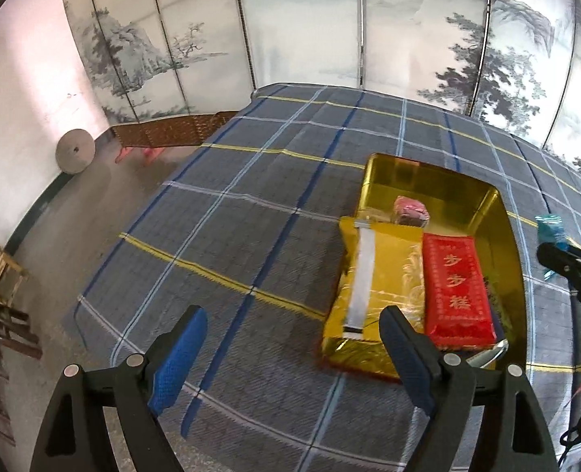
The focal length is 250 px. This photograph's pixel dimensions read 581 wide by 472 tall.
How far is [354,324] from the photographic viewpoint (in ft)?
0.476

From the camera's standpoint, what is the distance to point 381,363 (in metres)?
0.154

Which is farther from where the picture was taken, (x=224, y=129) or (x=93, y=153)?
(x=93, y=153)

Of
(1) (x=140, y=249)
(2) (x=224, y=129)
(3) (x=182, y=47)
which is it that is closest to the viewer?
(1) (x=140, y=249)

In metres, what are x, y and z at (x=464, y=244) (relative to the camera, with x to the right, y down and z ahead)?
(0.151, 0.006, 0.178)

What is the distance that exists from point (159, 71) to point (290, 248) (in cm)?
147.6

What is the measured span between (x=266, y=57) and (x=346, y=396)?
1192mm

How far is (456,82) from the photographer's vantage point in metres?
0.691

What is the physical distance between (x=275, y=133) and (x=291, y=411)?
40.6 cm

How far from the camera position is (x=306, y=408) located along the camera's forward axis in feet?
0.522

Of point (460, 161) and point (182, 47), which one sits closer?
point (460, 161)

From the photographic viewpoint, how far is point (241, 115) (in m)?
0.476

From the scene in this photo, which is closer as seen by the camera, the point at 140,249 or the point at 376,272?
the point at 376,272

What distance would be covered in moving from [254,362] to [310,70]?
1111 millimetres

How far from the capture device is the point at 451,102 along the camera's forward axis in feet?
2.522

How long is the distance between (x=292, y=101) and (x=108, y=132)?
9.001 ft

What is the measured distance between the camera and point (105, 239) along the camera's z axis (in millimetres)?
1187

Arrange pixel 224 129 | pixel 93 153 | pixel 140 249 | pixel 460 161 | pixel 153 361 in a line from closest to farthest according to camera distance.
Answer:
pixel 153 361 < pixel 140 249 < pixel 460 161 < pixel 224 129 < pixel 93 153

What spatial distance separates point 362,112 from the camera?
0.448m

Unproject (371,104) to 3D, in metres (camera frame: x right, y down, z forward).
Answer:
(0.177, -0.288, 0.472)

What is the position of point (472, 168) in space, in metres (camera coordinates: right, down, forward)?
(0.301, -0.113, 0.322)

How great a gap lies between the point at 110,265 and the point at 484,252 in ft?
1.519

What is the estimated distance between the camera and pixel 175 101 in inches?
48.88
